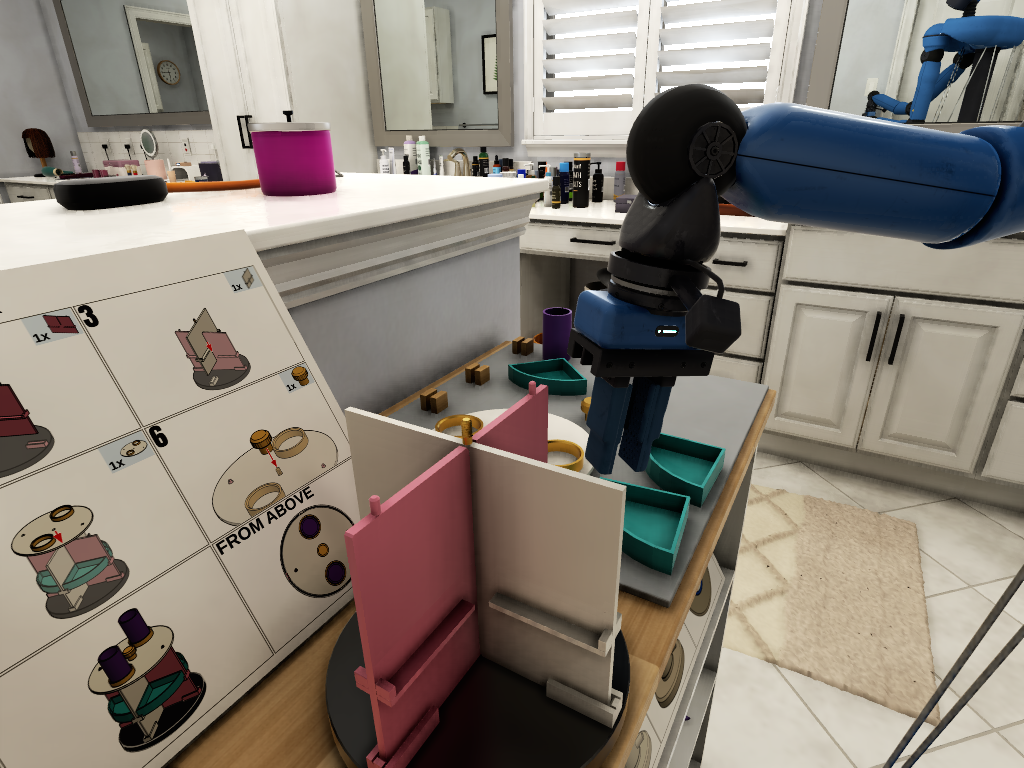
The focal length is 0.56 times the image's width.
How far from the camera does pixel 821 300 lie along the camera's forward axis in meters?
1.867

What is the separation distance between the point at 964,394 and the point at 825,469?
1.673ft

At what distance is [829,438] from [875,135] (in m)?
1.877

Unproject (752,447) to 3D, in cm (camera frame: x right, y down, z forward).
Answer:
(27.5, 7.2, 67.0)

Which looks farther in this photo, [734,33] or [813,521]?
[734,33]

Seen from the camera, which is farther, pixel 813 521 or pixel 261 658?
pixel 813 521

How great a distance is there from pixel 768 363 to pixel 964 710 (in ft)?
3.585

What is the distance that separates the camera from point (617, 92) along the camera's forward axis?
2.599m

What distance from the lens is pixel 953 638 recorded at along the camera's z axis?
1428 millimetres

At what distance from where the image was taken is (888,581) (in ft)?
5.228

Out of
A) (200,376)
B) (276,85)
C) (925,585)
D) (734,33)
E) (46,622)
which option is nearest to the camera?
(46,622)

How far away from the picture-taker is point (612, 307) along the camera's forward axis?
15.11 inches

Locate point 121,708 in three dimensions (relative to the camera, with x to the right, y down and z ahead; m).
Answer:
(-0.220, 0.183, 0.331)

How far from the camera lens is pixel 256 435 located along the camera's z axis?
43.7 cm

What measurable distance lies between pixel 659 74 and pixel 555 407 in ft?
6.969

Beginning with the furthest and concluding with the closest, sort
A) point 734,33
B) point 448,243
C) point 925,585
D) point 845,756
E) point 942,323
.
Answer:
point 734,33, point 942,323, point 925,585, point 845,756, point 448,243

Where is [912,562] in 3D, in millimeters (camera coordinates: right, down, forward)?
(1133, 505, 1661)

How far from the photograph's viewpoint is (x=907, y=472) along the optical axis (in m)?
2.007

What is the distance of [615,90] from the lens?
8.532 ft

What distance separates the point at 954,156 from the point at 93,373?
572 millimetres

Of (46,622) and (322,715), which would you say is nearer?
(46,622)

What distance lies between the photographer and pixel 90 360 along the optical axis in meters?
0.370

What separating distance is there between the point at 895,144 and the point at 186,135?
4.698m
